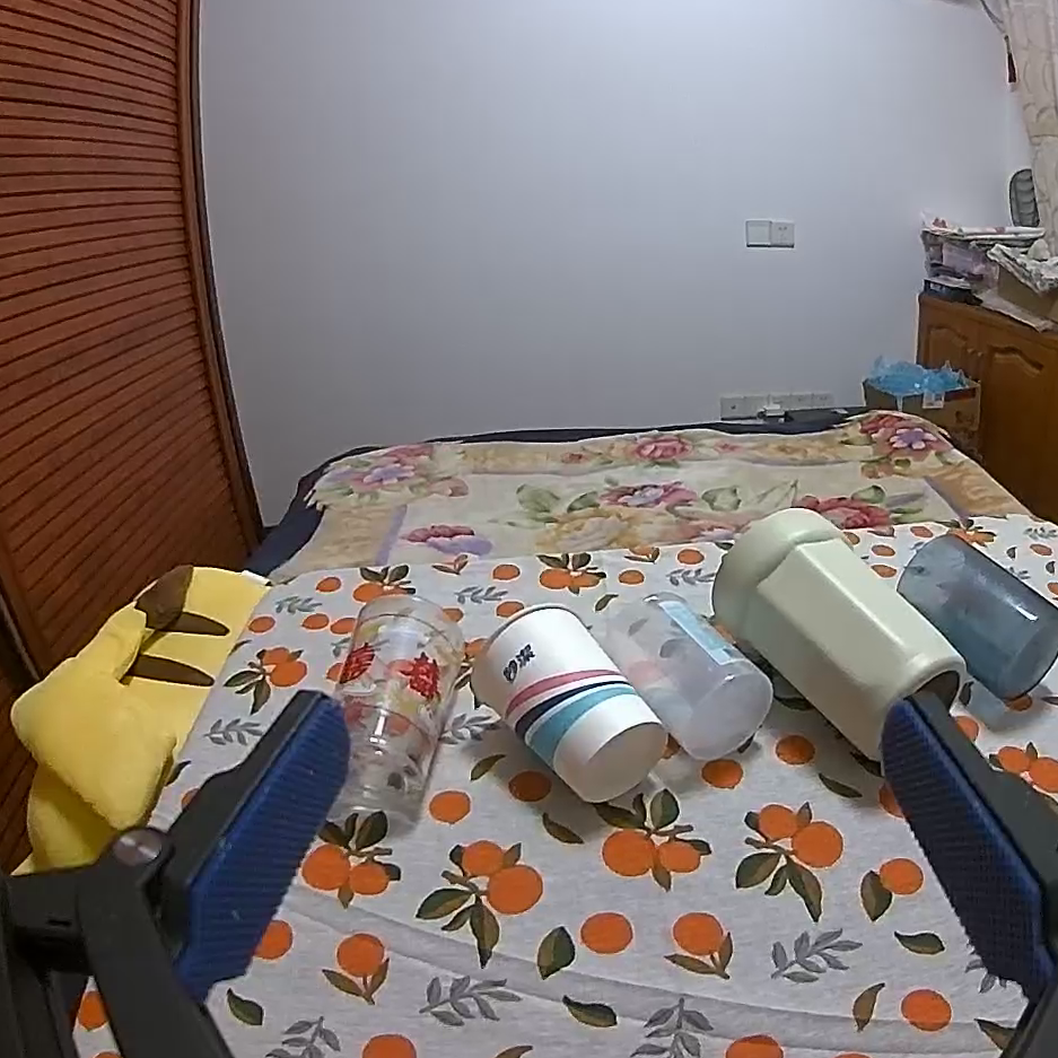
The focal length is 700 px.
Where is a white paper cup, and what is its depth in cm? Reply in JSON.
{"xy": [544, 671], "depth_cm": 31.8}
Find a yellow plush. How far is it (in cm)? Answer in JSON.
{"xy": [105, 722], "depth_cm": 42.7}
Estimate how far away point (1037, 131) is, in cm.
175.2
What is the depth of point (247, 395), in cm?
211.6
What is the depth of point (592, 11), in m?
1.784
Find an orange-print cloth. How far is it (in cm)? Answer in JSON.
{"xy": [726, 981], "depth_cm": 22.1}
